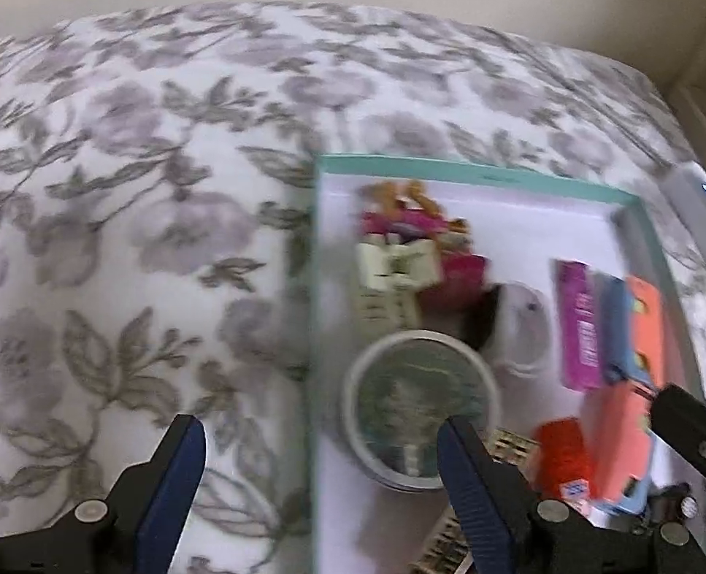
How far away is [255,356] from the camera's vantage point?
0.22m

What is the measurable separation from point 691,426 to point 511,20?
46.9cm

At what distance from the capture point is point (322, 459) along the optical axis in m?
0.20

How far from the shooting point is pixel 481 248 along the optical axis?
0.867ft

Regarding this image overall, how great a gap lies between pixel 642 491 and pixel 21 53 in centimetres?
63.2

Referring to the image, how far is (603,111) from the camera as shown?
1.214 feet

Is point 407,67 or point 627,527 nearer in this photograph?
point 627,527

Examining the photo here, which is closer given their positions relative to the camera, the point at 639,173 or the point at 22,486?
the point at 22,486

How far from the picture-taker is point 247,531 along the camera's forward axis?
0.18 meters

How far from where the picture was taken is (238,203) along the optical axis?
0.857 feet

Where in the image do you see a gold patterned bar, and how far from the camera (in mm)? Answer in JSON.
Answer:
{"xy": [437, 559], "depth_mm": 148}

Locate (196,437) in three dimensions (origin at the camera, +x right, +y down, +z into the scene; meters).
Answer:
(-0.039, 0.037, 0.102)

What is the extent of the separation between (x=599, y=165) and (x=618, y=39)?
26.6cm

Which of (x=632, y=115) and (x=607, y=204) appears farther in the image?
(x=632, y=115)

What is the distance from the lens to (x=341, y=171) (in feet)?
0.84

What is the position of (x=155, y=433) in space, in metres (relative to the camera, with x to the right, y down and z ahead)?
(-0.094, 0.070, 0.193)

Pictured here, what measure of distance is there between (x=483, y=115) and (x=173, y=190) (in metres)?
0.24

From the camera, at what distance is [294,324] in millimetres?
229
